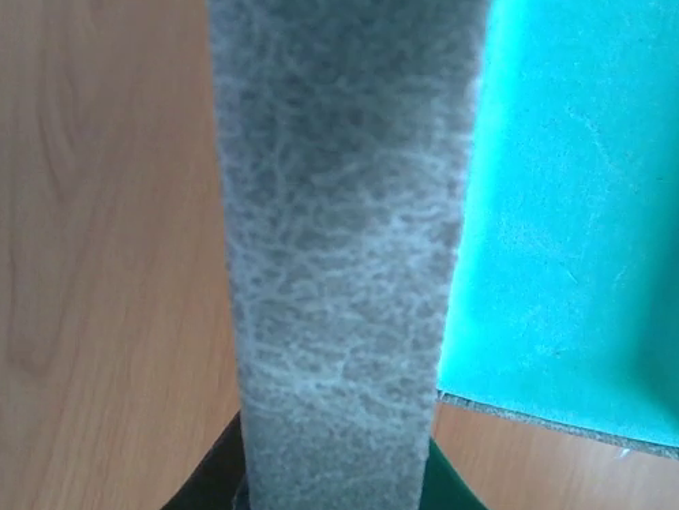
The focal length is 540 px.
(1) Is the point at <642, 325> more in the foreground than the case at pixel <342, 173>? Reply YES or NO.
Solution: NO
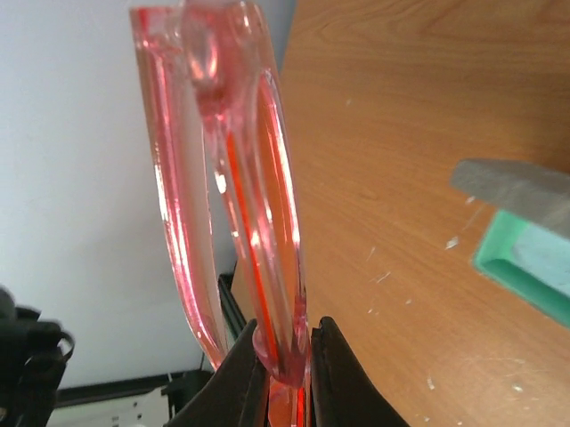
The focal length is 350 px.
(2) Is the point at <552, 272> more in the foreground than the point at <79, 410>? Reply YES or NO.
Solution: YES
